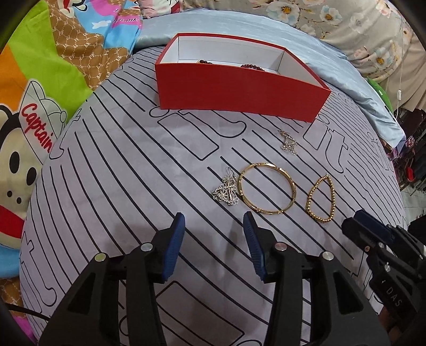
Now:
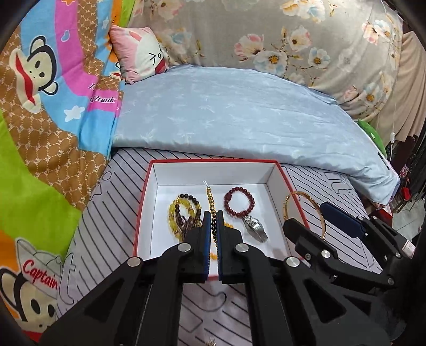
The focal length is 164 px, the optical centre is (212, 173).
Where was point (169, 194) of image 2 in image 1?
hidden
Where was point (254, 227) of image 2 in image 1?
hidden
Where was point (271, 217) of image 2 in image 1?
hidden
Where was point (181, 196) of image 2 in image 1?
[201, 61]
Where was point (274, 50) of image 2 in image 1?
[286, 2]
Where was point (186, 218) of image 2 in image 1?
hidden
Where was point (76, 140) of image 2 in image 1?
[102, 39]
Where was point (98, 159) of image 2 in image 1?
[121, 51]
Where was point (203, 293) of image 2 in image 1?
[222, 121]
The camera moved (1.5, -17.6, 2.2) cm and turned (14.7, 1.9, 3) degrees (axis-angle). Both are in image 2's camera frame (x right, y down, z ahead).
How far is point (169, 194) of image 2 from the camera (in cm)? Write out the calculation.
In image 1: hidden, so can't triangulate
Depth by eye: about 29.0 cm
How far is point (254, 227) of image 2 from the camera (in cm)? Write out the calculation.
In image 1: hidden, so can't triangulate
Depth by eye: about 24.8 cm
